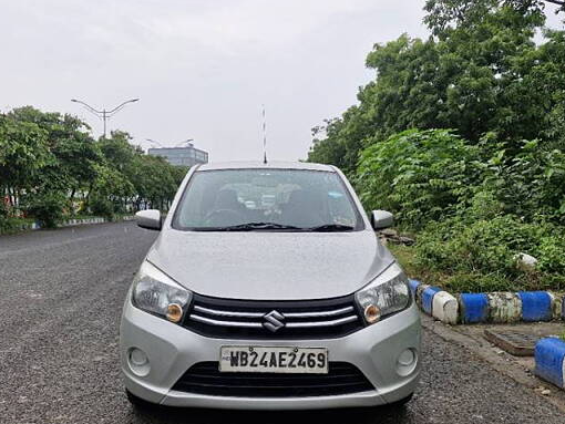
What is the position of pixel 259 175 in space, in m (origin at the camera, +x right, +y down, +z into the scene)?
(-0.17, -0.28, 3.94)

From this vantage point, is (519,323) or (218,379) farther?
(519,323)

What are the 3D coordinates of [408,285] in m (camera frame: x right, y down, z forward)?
(0.66, 0.38, 2.75)

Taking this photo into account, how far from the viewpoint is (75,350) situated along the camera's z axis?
389 cm

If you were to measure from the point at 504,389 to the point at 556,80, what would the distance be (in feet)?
36.8

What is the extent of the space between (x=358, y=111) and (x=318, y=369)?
30.2 metres

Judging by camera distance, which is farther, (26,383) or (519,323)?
(519,323)

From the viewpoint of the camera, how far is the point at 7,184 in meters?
18.5

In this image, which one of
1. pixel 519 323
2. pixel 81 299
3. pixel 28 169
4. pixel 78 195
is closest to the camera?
pixel 519 323

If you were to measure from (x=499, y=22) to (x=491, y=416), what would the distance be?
44.8 feet

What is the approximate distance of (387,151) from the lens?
37.6 ft

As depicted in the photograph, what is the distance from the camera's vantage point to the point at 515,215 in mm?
7497

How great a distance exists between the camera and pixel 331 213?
3.57 metres

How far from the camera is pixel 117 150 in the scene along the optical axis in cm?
3399

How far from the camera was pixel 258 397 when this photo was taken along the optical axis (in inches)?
88.8

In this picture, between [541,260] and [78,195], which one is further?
[78,195]

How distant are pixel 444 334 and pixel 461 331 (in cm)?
21

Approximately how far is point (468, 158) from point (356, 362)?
28.7ft

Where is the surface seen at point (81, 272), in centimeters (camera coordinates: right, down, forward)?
(-309, 94, 781)

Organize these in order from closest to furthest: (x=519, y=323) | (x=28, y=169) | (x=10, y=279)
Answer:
1. (x=519, y=323)
2. (x=10, y=279)
3. (x=28, y=169)

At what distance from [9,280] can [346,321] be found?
6.25 m

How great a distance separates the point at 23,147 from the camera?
17014mm

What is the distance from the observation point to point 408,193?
9561 millimetres
